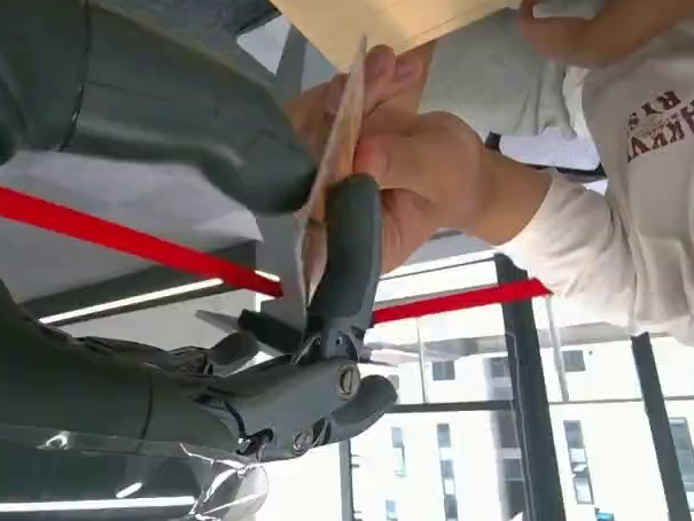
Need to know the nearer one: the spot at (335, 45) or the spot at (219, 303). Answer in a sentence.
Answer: In the depth comparison of the spot at (335, 45) and the spot at (219, 303), the closer one is the spot at (335, 45).
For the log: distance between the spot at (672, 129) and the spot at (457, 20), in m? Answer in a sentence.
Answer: A straight line from the spot at (672, 129) to the spot at (457, 20) would be 0.269 m long.
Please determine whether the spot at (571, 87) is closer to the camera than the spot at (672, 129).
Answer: No.
